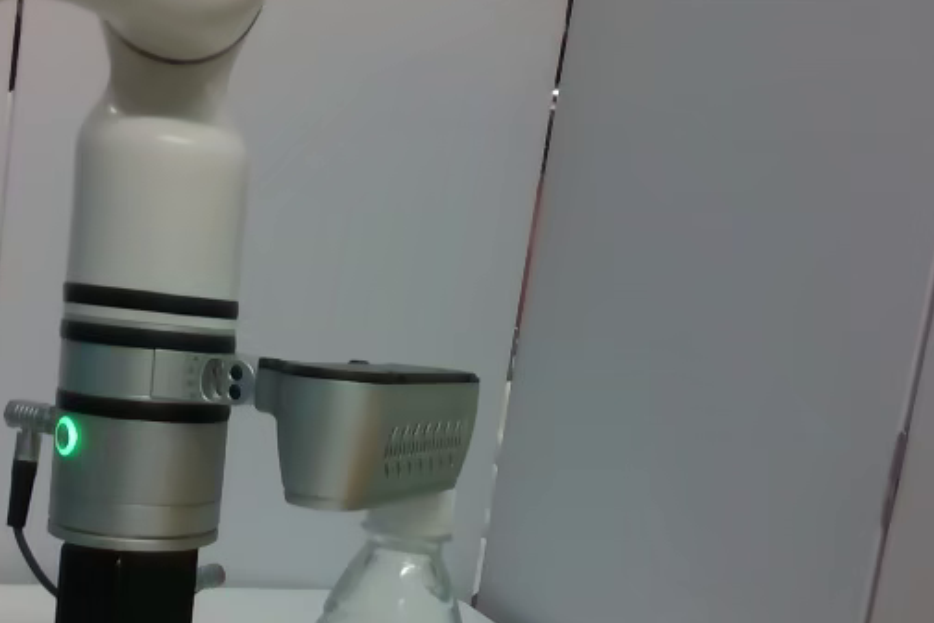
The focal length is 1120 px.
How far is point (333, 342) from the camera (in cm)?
86.7
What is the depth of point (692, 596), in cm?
69.4
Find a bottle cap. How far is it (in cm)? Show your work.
Location: (424, 516)
Endpoints: (368, 514), (452, 514)
Apparent size = 452 - 368 = 84 px
Actual size ≈ 3.0 cm
Distance from the camera = focal length * actual size / apparent size = 1120 * 3.0 / 84 = 40.0 cm
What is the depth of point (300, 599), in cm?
86.3
